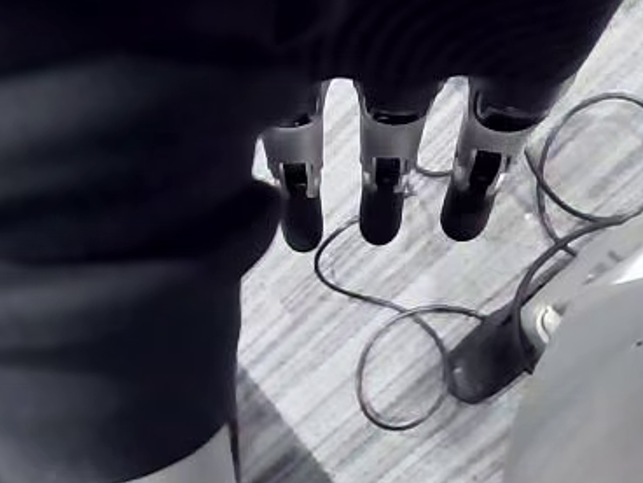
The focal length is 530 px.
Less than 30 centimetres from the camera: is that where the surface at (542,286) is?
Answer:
No
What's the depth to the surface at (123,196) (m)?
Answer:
0.05 metres
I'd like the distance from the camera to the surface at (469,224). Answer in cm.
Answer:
19 centimetres
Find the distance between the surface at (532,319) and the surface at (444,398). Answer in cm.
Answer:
13 centimetres
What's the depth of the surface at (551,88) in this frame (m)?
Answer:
0.11 metres
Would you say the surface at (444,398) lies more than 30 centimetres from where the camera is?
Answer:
Yes
